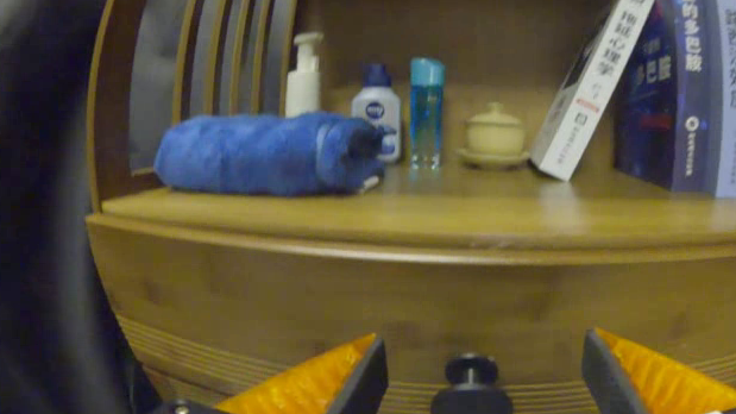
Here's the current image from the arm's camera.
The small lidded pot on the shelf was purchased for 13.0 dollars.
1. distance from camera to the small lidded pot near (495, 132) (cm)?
approximately 39.6cm
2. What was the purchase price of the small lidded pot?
13.0 dollars
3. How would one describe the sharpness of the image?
Somewhat soft and blurry
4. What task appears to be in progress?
Possibly tidying or arranging shelf items
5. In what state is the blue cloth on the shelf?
The blue cloth is rolled up and lying on its side.
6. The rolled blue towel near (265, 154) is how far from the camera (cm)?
approximately 26.0cm
